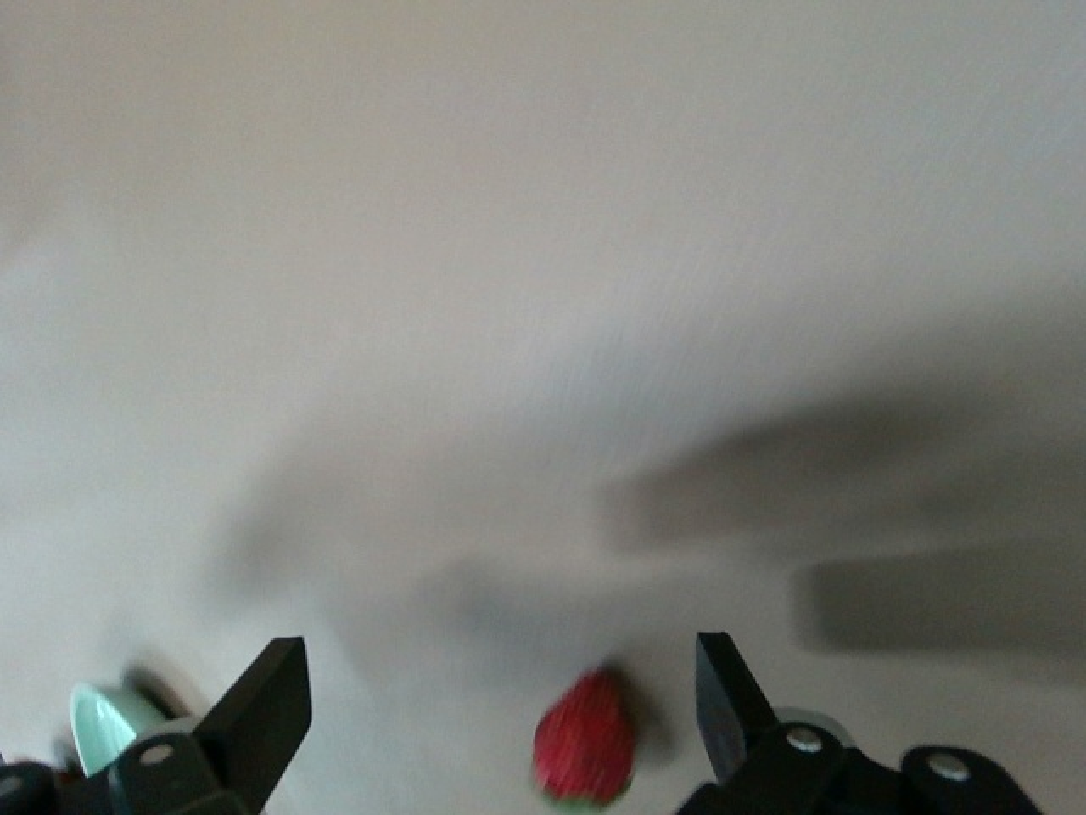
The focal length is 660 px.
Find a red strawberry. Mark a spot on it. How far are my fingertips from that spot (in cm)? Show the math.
Where the fingertips would meet: at (504, 649), depth: about 16.4 cm
Red strawberry: at (586, 737), depth: about 18.6 cm
Forward = object depth - fingertip depth = 18.6 - 16.4 = 2.2 cm
Right of the fingertips: about 2.2 cm
Down from the fingertips: about 3.3 cm
Total distance = sqrt(forward^2 + right^2 + down^2) = sqrt(2.2^2 + 2.2^2 + 3.3^2) = 4.5 cm
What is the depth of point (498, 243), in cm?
18.0
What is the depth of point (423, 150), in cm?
18.7
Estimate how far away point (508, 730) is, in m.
0.23
